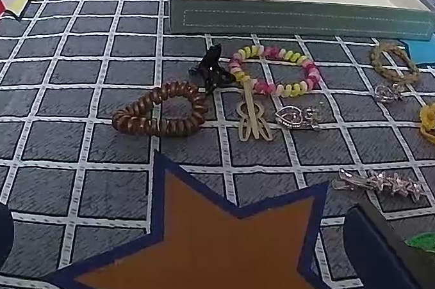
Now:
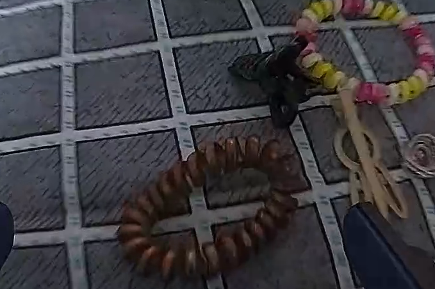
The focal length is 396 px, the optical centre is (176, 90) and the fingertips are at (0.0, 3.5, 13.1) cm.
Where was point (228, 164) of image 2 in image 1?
[172, 94]
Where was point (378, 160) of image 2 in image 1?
[261, 116]
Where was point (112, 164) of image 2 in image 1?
[118, 98]
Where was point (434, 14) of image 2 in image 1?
[334, 62]
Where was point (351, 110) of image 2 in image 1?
[248, 92]
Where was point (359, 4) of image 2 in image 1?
[276, 51]
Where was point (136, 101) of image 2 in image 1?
[137, 78]
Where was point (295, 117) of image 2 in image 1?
[218, 93]
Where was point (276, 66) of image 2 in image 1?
[206, 63]
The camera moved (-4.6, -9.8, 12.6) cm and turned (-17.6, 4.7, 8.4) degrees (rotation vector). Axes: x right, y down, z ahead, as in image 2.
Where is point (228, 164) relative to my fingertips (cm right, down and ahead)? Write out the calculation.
In image 1: (172, 94)
Lens distortion: small
Corrected for the turn = (172, 94) rotated by (17.6, -4.7, -8.4) degrees = (130, -28)
Shift in y = -28 - 164 = -192 px
Pixels from centre = -28 - 90 = -118 px
Depth = (focal length * move down - pixels from centre * move ahead) / shift = (396 * (-9.8) - (-118) * 12.6) / (-192) = (-3880.8 - (-1486.8)) / (-192) = -2394 / (-192) = 12.5 cm
Right of the camera = (x - centre x) * depth / focal length = (228 - 176) * 12.5 / 396 = 1.6 cm
Down from the camera = (y - centre y) * depth / focal length = (164 - 90) * 12.5 / 396 = 2.3 cm
Offset = (right, down, depth) - fingertips = (1.6, 2.3, 12.5) - (0.0, 3.5, 13.1) = (1.6, -1.2, -0.6) cm
If I closed now, would that point be between the fingertips? maybe
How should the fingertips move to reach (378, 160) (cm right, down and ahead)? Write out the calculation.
In image 1: (261, 116)
Lens distortion: significant, but it mostly cancels in the depth
Corrected for the turn = (261, 116) rotated by (17.6, -4.7, -8.4) degrees = (223, -17)
Shift in y = -17 - 160 = -177 px
Pixels from centre = -17 - 90 = -107 px
Depth = (focal length * move down - pixels from centre * move ahead) / shift = (396 * (-9.8) - (-107) * 12.6) / (-177) = (-3880.8 - (-1348.2)) / (-177) = -2532.6 / (-177) = 14.3 cm
Right of the camera ~ 8.2 cm
Down from the camera ~ 2.9 cm
Offset = (right, down, depth) - fingertips = (8.2, 2.9, 14.3) - (0.0, 3.5, 13.1) = (8.2, -0.6, 1.2) cm
If I closed now, would that point be between the fingertips? no
